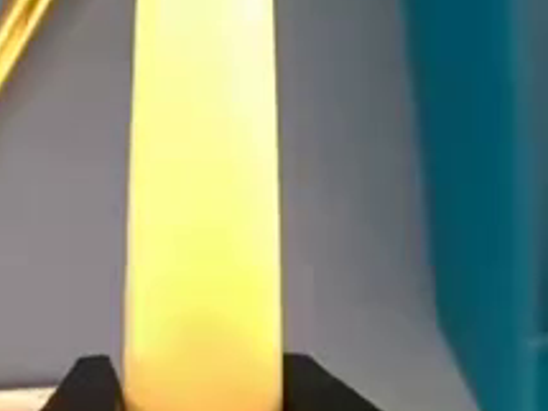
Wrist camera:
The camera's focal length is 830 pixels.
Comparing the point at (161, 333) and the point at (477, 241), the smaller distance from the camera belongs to the point at (161, 333).
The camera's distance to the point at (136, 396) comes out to 89 millimetres.
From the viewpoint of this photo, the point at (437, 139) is 216 millimetres away.
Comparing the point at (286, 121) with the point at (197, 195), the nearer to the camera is the point at (197, 195).
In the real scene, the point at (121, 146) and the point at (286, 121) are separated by 42 millimetres, point to point.
